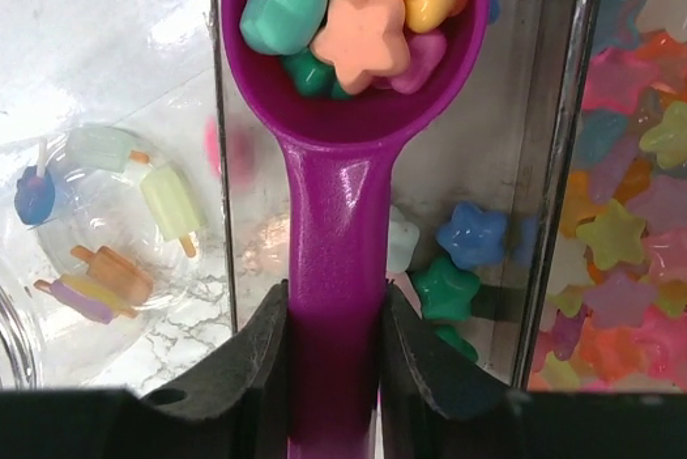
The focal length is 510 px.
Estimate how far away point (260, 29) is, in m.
0.110
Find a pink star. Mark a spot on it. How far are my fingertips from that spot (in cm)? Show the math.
Where the fingertips would meet: at (337, 299), depth: about 14.9 cm
Pink star: at (669, 205), depth: about 15.1 cm
Forward = object depth - fingertip depth = 15.1 - 14.9 = 0.2 cm
Right of the fingertips: about 9.9 cm
Down from the fingertips: about -2.7 cm
Straight-line distance = sqrt(forward^2 + right^2 + down^2) = sqrt(0.2^2 + 9.9^2 + (-2.7)^2) = 10.3 cm
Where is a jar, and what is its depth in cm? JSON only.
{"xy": [65, 238], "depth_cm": 21.8}
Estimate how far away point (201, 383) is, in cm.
7.8
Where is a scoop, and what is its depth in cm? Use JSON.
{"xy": [341, 147], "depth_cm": 10.7}
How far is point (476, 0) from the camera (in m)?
0.109
